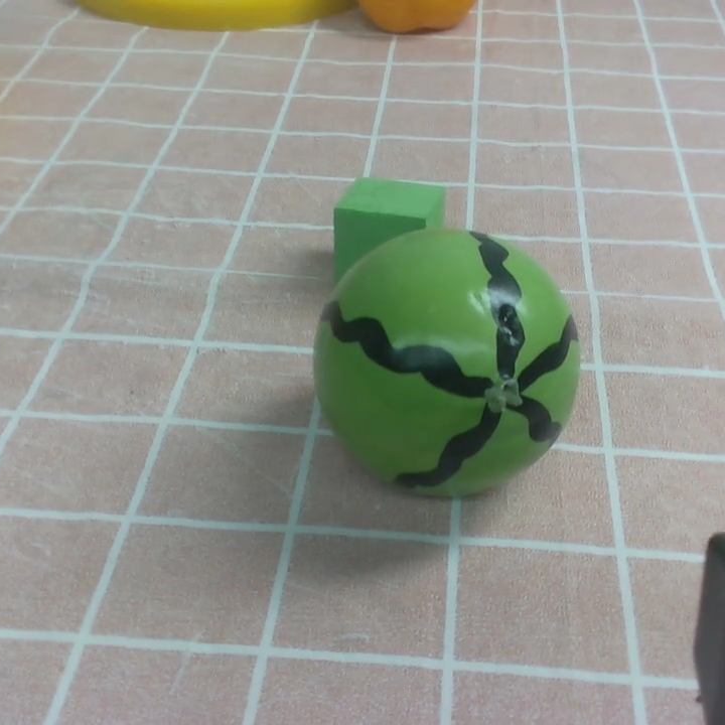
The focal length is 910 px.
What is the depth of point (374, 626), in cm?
21.7
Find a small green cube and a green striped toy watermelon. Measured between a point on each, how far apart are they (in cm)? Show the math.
Small green cube: pixel (387, 216), depth ≈ 27.3 cm
Green striped toy watermelon: pixel (447, 363), depth ≈ 20.1 cm
Offset across the image ≈ 4.6 cm
Depth offset = 27.3 − 20.1 = 7.2 cm
Straight-line distance = √(offset across the image² + depth offset²) = √(4.6² + 7.2²) = 8.5 cm
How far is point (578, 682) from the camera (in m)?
0.207
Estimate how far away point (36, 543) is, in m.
0.237
